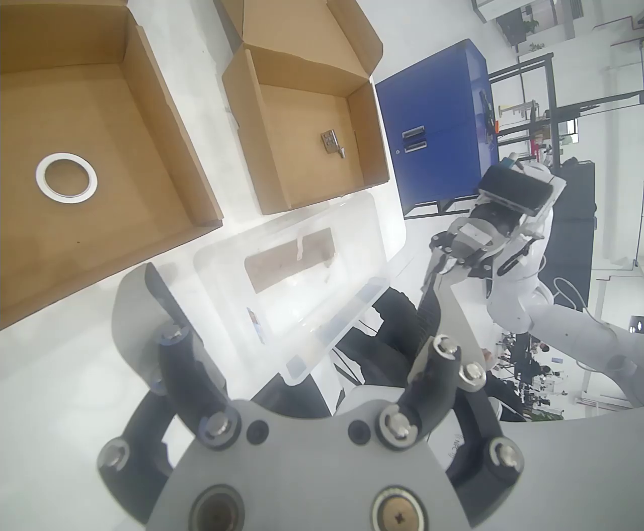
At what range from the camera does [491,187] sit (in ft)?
0.867

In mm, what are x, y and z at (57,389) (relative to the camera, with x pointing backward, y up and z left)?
(-225, -128, 262)

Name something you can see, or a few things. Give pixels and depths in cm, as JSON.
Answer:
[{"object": "big blue cabinet", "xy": [432, 125], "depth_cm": 110.0}]

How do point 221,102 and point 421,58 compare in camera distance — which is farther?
point 421,58

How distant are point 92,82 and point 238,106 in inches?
6.65

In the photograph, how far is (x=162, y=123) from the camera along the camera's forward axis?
252 millimetres

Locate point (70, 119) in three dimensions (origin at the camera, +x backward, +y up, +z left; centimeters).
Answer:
(-22.5, 15.0, 24.8)

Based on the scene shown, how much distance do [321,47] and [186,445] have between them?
659mm

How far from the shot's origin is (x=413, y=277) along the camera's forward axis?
8.335 ft

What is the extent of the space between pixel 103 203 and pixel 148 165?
0.217 feet

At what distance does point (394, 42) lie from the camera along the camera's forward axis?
2.142 m

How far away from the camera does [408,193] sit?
1.336m

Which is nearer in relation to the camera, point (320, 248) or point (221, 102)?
point (221, 102)

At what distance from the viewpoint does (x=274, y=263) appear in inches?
16.32

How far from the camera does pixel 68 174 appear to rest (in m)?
0.227

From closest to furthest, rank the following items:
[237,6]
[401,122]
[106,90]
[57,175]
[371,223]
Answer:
[57,175] → [106,90] → [237,6] → [371,223] → [401,122]

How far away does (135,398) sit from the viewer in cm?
27.5

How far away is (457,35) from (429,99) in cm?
426.6
